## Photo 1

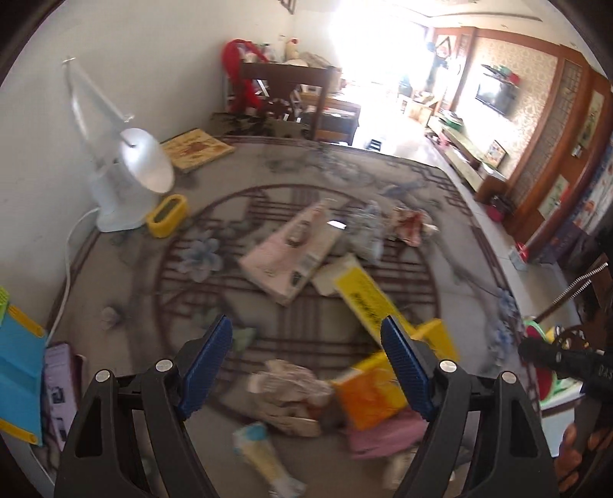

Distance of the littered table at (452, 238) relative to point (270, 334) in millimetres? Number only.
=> 410
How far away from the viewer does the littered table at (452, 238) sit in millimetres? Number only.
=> 430
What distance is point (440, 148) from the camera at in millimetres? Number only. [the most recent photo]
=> 2766
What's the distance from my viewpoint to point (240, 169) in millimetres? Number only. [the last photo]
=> 481
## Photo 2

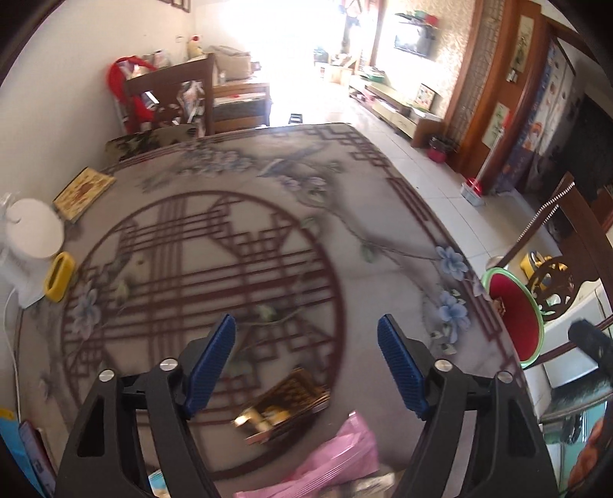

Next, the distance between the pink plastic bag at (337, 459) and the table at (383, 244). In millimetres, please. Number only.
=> 280
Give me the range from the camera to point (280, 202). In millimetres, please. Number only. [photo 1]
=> 422
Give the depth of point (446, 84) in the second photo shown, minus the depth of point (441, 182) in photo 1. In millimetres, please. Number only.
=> 1130
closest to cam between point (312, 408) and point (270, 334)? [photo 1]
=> point (312, 408)
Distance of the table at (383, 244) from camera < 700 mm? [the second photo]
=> yes
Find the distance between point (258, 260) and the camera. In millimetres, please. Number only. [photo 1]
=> 300
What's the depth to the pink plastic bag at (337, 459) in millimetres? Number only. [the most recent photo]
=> 137
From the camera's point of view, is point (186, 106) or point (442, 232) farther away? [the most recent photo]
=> point (186, 106)
